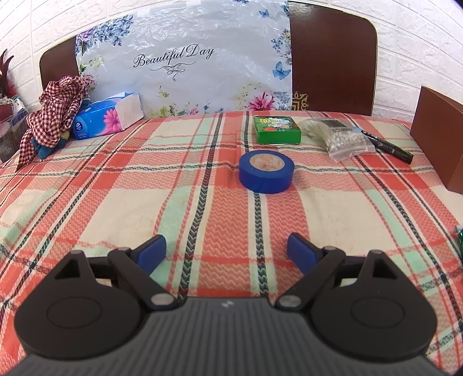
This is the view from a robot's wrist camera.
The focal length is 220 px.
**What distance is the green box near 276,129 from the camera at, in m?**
0.272

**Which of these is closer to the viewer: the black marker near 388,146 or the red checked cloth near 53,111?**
black marker

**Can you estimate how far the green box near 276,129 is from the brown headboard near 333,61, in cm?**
24.8

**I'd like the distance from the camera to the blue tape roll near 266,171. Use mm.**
198

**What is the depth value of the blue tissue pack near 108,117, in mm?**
343

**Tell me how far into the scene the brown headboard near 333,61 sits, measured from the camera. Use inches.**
13.6

